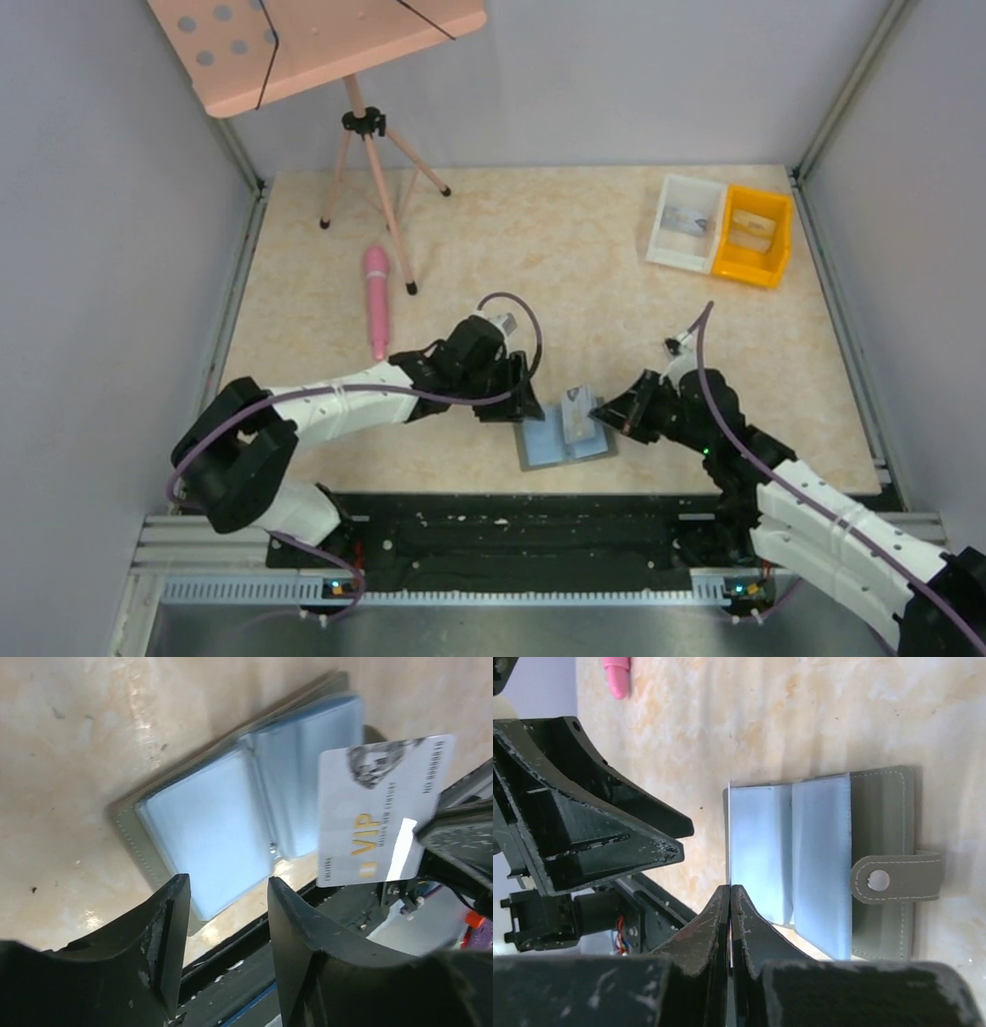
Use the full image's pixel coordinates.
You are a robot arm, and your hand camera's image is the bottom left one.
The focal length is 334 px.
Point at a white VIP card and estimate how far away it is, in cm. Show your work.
Location: (375, 807)
Endpoints: (318, 809), (435, 811)
Apparent size = √((435 - 318)² + (811 - 809)²) = 117 px
True size ≈ 5.5 cm
Depth = focal length · true size / apparent size = 334 · 5.5 / 117 = 15.7 cm
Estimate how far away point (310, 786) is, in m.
0.197
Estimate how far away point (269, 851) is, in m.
0.216
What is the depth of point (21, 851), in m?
0.139
